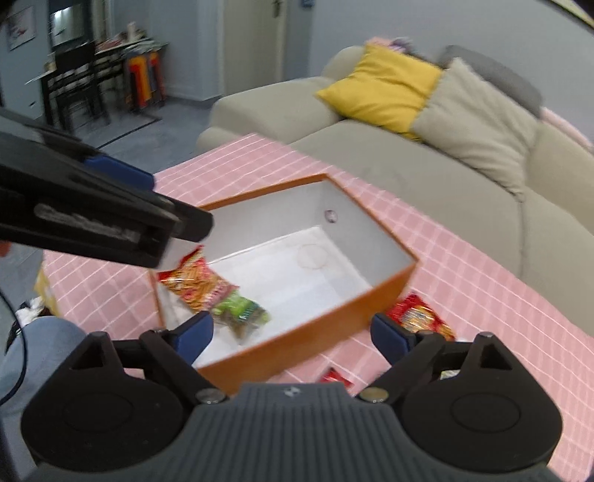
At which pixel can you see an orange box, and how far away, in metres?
[327, 326], 0.280 metres

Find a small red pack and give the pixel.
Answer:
(335, 377)

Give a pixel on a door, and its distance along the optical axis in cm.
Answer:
(255, 45), 209.0 cm

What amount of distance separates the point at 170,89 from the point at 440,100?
8.112ft

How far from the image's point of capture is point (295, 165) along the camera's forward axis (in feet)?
2.138

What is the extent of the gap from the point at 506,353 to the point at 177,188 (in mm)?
613

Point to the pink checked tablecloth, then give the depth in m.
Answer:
[482, 282], 0.435 m

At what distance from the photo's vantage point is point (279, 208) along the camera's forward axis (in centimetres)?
43.0

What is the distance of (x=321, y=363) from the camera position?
33.5 centimetres

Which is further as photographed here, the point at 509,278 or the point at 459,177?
the point at 459,177

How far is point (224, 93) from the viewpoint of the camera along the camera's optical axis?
2.145m

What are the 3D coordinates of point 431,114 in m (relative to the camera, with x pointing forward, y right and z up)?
(0.744, 0.448, 0.448)

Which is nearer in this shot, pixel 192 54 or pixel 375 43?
pixel 375 43

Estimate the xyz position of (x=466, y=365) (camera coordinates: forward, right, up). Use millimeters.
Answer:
(65, 51, -33)

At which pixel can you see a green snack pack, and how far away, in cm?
[241, 311], 33.4 cm

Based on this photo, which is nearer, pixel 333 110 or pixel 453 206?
pixel 453 206

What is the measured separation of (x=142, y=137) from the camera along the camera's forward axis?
1.685m

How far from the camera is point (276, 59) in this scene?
241.1 centimetres

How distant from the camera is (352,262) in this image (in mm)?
444

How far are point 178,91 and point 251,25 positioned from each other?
3.035 ft

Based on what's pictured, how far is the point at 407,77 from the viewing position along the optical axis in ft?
2.714

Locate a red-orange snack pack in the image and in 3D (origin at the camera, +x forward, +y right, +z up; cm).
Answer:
(196, 284), at (34.7, -12.7, -4.3)

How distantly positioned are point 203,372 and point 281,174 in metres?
0.495
